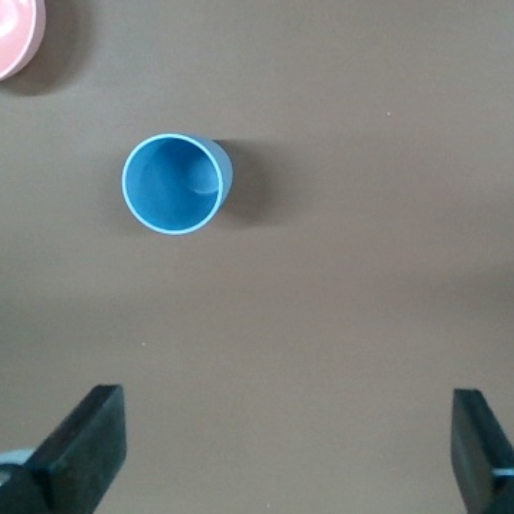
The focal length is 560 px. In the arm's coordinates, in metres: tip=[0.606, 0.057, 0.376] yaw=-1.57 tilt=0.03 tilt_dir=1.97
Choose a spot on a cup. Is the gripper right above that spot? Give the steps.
Cup: pixel (177, 176)
Spot straight below the gripper: (326, 210)
Offset right in the image ≈ -0.139 m
Offset up in the image ≈ 0.036 m
Image right, in the arm's axes = (cos(yaw), sin(yaw)) = (cos(-1.57), sin(-1.57)) = (0.001, -1.000)
Image up, in the arm's axes = (-sin(yaw), cos(yaw)) = (1.000, 0.001)
Move = offset right × image right + offset up × image up = -0.139 × (0.001, -1.000) + 0.036 × (1.000, 0.001) = (0.036, 0.139) m
Goal = tip + move = (0.606, 0.057) + (0.036, 0.139) = (0.642, 0.196) m
Length of the move = √(0.036² + 0.139²) = 0.144 m
Lined up (within 0.02 m)? 0.144 ≥ 0.02, so no
